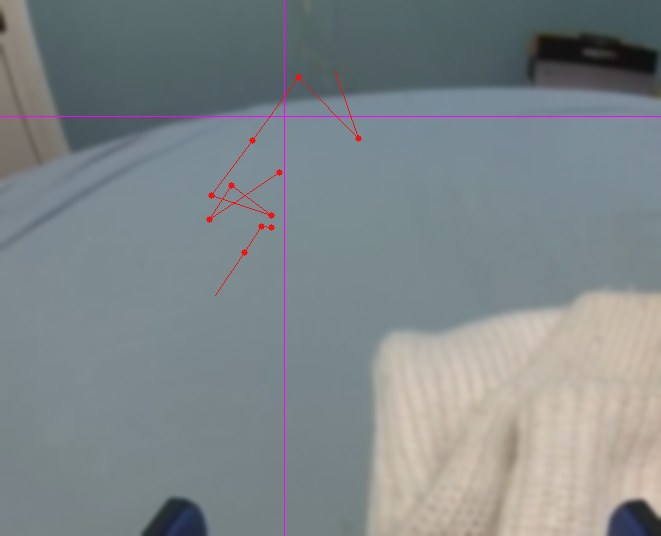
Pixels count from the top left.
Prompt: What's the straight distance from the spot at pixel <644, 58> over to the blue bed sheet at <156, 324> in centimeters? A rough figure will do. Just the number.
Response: 175

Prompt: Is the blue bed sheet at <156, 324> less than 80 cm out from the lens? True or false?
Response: True

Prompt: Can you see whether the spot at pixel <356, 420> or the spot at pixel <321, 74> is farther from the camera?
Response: spot at pixel <321, 74>

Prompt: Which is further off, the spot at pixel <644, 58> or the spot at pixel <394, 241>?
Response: spot at pixel <644, 58>

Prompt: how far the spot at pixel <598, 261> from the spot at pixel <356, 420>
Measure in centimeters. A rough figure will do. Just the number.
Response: 24

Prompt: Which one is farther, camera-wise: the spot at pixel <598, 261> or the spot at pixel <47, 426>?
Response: spot at pixel <598, 261>

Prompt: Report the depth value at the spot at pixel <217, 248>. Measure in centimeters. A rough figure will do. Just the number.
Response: 44

